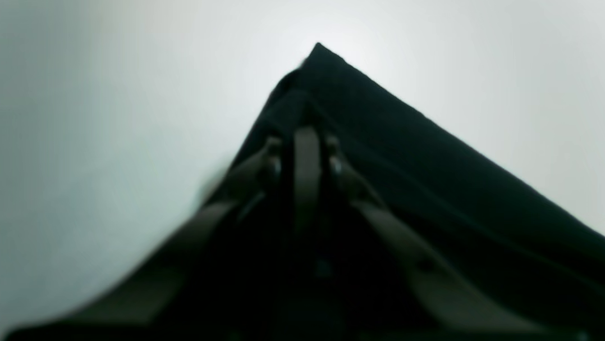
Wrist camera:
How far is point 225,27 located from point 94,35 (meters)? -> 0.064
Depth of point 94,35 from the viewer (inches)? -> 5.8
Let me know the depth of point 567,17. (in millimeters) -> 225
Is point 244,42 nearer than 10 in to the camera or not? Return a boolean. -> True
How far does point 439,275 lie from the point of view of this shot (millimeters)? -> 65
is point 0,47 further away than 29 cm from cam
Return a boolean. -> False
